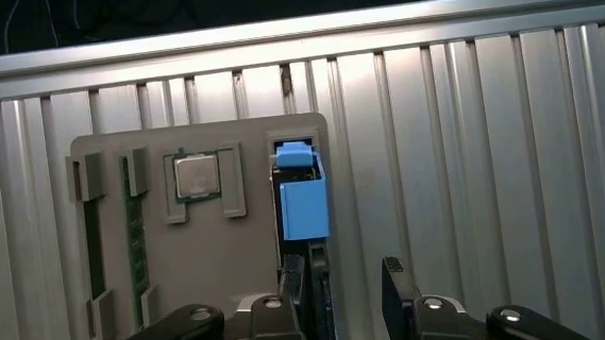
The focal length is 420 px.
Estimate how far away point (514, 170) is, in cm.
35.8
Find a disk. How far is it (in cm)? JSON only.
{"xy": [302, 205], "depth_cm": 19.1}
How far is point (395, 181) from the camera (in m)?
0.354
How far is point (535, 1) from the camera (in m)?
0.360
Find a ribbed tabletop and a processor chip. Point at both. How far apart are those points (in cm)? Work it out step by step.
Ribbed tabletop: at (487, 169), depth ~ 35.8 cm
Processor chip: at (198, 175), depth ~ 33.1 cm
Offset in the image plane ~ 23.9 cm
Depth offset = 35.8 - 33.1 = 2.7 cm
Straight-line distance = sqrt(offset in the image plane**2 + depth offset**2) = sqrt(23.9**2 + 2.7**2) = 24.1 cm
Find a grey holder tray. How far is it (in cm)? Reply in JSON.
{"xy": [218, 275], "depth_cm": 33.8}
